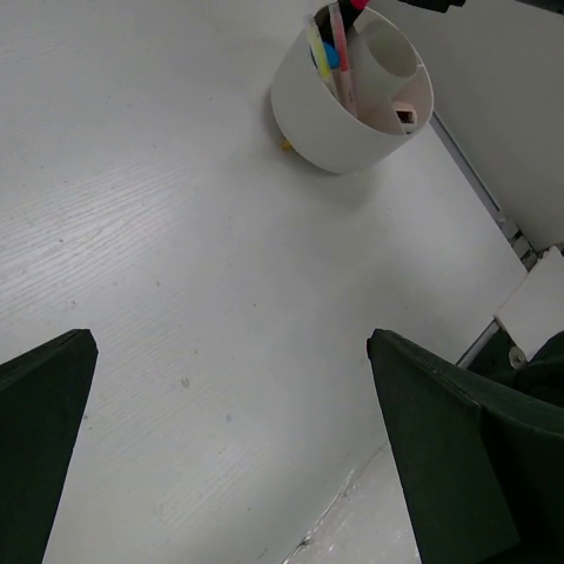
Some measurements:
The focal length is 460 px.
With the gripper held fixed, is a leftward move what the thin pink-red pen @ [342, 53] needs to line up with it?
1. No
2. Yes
2
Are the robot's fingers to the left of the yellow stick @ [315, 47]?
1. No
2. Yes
2
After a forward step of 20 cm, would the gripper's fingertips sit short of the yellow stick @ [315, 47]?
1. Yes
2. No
1
